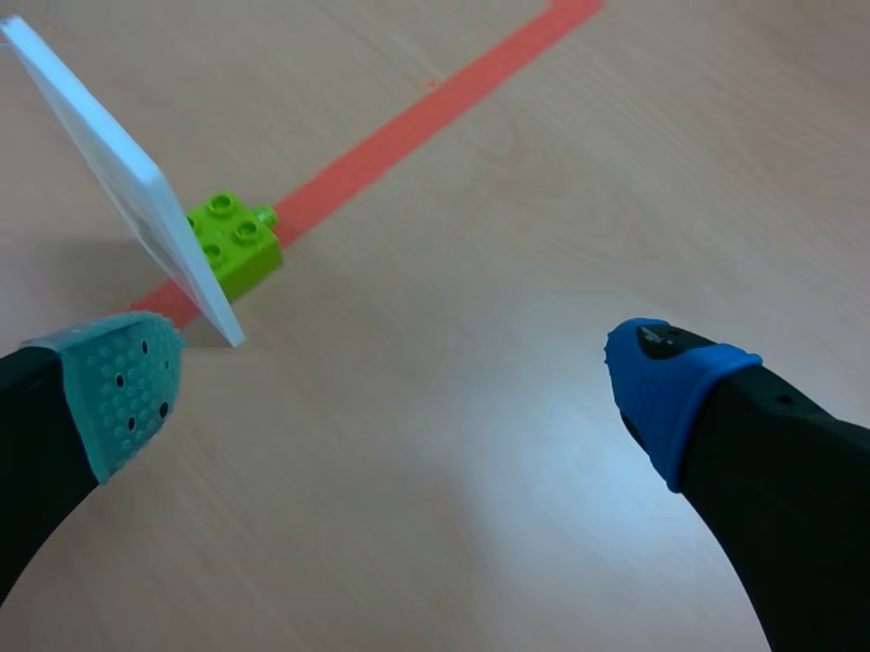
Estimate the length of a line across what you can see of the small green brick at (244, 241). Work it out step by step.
Real size ≈ 3.8 cm
Endpoints: (219, 192), (262, 277)
Apparent size = √((262 − 219)² + (277 − 192)²) = 95 px
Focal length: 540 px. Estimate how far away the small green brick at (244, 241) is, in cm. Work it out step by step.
Distance from the camera = focal length × real size ÷ apparent size = 540 × 3.8 ÷ 95 = 21.6 cm
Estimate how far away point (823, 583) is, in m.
0.065
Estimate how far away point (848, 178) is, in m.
0.270
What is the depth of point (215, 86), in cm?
25.3
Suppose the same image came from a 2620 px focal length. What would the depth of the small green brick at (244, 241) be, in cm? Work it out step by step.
Distance from the camera = focal length × real size ÷ apparent size = 2620 × 3.8 ÷ 95 = 104.8 cm
